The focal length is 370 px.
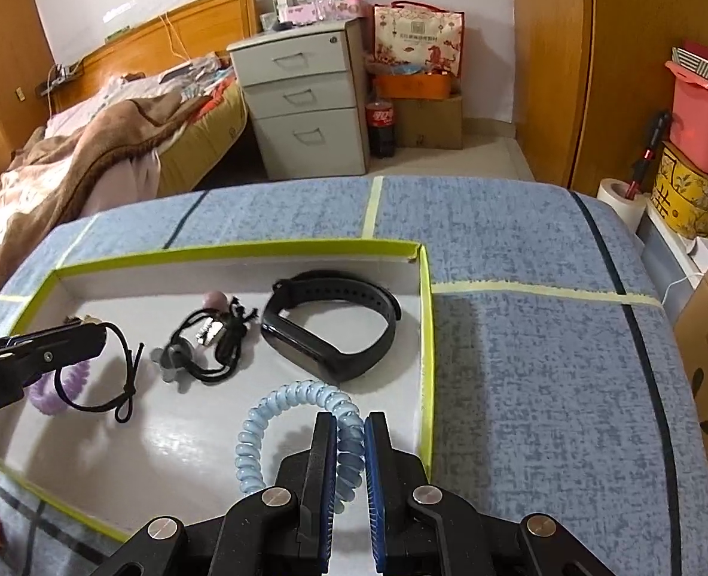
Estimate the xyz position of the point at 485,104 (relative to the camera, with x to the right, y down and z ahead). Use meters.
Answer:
(0.585, -0.836, 1.434)

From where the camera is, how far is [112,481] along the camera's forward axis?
13.1 centimetres

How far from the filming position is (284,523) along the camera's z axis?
6.4 cm

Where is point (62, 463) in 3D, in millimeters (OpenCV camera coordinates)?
(-161, 90, 137)

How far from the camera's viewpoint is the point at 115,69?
4.532 feet

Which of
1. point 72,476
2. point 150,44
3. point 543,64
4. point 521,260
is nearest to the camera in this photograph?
point 72,476

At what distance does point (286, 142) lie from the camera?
1.255 meters

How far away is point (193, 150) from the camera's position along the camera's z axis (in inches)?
37.74

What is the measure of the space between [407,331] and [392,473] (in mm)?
100

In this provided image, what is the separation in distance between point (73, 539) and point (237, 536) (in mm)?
145

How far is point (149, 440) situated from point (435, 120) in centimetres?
146.2

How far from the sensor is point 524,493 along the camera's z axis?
0.371 ft

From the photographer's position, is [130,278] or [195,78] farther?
[195,78]

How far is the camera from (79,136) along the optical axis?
1002mm

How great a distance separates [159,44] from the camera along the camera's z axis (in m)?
1.292

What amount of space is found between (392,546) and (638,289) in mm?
208

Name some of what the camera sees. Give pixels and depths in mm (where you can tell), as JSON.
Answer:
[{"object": "tray", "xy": [427, 349], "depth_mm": 131}, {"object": "blue coil tie", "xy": [290, 439]}]

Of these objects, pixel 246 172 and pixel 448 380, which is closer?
pixel 448 380
